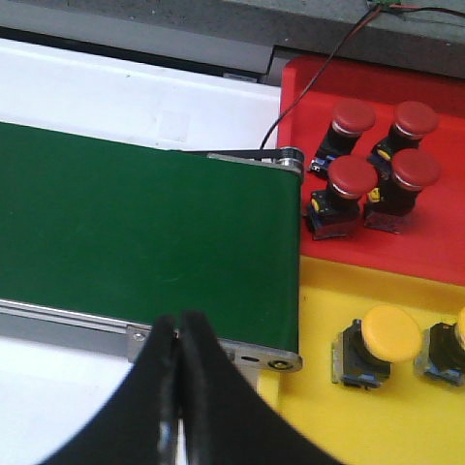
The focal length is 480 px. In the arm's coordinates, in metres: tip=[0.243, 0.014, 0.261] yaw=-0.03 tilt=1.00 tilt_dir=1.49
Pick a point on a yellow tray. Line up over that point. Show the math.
Yellow tray: at (416, 420)
Going straight down, the gripper lands: below the image
Error right in the image ≈ 0.183 m
Error up in the image ≈ 0.047 m
Image right, in the arm's axes = (cos(yaw), sin(yaw)) = (cos(-0.03), sin(-0.03)) = (1.000, -0.030)
Image up, in the arm's axes = (-sin(yaw), cos(yaw)) = (0.030, 1.000)
Move = error right × image right + error up × image up = 0.183 × (1.000, -0.030) + 0.047 × (0.030, 1.000) = (0.184, 0.042) m
Goal = tip + move = (0.243, 0.014) + (0.184, 0.042) = (0.427, 0.056) m
Length of the move = √(0.184² + 0.042²) = 0.189 m
Lined up before the move (within 0.02 m)? 0.189 ≥ 0.02, so no
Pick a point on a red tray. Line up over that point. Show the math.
Red tray: at (442, 246)
Going straight down, the gripper lands: below the image
Error right in the image ≈ 0.250 m
Error up in the image ≈ 0.194 m
Image right, in the arm's axes = (cos(yaw), sin(yaw)) = (cos(-0.03), sin(-0.03)) = (1.000, -0.030)
Image up, in the arm's axes = (-sin(yaw), cos(yaw)) = (0.030, 1.000)
Move = error right × image right + error up × image up = 0.250 × (1.000, -0.030) + 0.194 × (0.030, 1.000) = (0.256, 0.186) m
Goal = tip + move = (0.243, 0.014) + (0.256, 0.186) = (0.499, 0.200) m
Length of the move = √(0.256² + 0.186²) = 0.316 m
Lined up before the move (within 0.02 m)? 0.316 ≥ 0.02, so no
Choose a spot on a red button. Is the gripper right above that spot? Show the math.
Red button: at (354, 176)
Going straight down, the gripper lands: below the image
Error right in the image ≈ 0.145 m
Error up in the image ≈ 0.203 m
Image right, in the arm's axes = (cos(yaw), sin(yaw)) = (cos(-0.03), sin(-0.03)) = (1.000, -0.030)
Image up, in the arm's axes = (-sin(yaw), cos(yaw)) = (0.030, 1.000)
Move = error right × image right + error up × image up = 0.145 × (1.000, -0.030) + 0.203 × (0.030, 1.000) = (0.151, 0.199) m
Goal = tip + move = (0.243, 0.014) + (0.151, 0.199) = (0.394, 0.213) m
Length of the move = √(0.151² + 0.199²) = 0.250 m
Lined up (within 0.02 m)? 0.250 ≥ 0.02, so no
